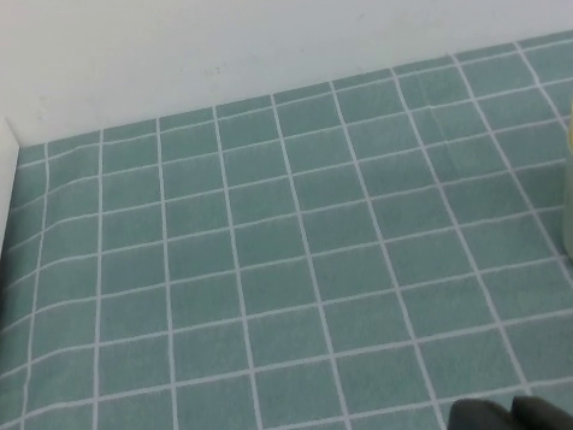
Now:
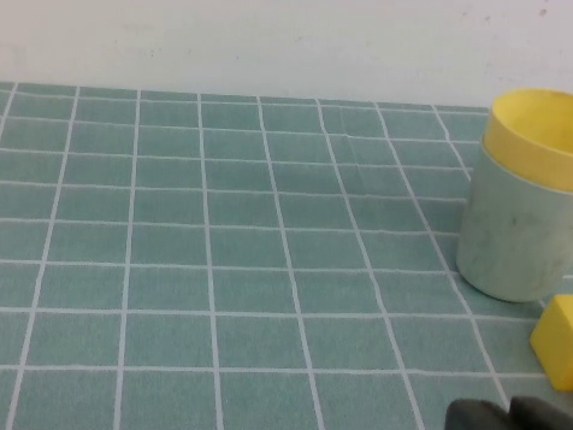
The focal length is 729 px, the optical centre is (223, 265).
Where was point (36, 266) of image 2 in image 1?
[165, 337]
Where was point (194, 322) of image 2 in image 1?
[317, 369]
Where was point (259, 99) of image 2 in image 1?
[332, 85]
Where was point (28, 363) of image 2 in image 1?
out of view
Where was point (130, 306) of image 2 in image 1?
[256, 363]
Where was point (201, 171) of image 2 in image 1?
[291, 191]
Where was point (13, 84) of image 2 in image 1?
[99, 133]
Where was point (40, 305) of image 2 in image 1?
[177, 379]
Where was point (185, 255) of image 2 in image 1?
[295, 295]
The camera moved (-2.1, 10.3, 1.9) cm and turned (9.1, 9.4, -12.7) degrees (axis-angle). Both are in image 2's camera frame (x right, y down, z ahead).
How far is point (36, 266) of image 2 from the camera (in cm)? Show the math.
Same point in image 1: (165, 337)
Lens distortion: small
Without the rotation = (165, 337) rotated by (-9.1, -9.4, 12.7) degrees = (11, 431)
Shift in y = 431 − 266 = 165 px
Pixels from centre = 431 − 265 = 166 px
Depth = (focal length × move down − pixels from centre × move ahead) ÷ shift = (729 × 10.3 − 166 × 1.9) ÷ 165 = (7508.7 − 315.4) ÷ 165 = 7193.3 ÷ 165 = 43.6 cm
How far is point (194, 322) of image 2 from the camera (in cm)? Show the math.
Same point in image 1: (317, 369)
Lens distortion: small
Without the rotation = (317, 369) rotated by (-9.1, -9.4, 12.7) degrees = (160, 495)
Shift in y = 495 − 322 = 173 px
Pixels from centre = 495 − 265 = 230 px
Depth = (focal length × move down − pixels from centre × move ahead) ÷ shift = (729 × 10.3 − 230 × 1.9) ÷ 173 = (7508.7 − 437) ÷ 173 = 7071.7 ÷ 173 = 40.9 cm
